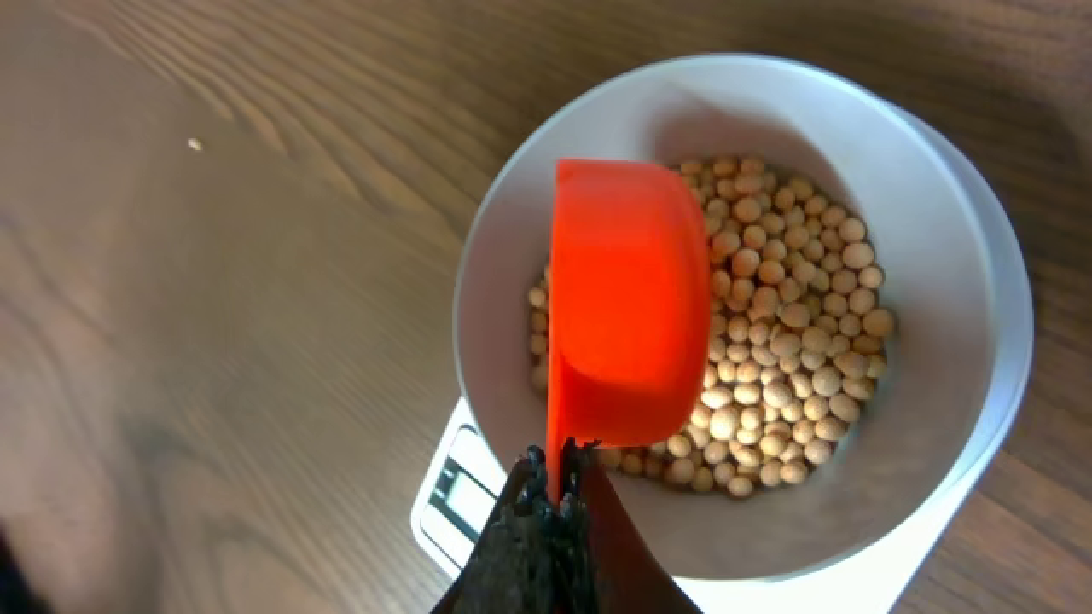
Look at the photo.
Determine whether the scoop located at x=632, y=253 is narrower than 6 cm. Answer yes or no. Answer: yes
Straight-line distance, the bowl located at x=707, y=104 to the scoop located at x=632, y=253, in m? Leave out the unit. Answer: 0.067
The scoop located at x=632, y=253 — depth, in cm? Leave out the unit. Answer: 9.5
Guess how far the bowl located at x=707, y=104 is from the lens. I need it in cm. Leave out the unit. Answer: 14.0
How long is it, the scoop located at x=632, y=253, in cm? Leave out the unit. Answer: 5.3
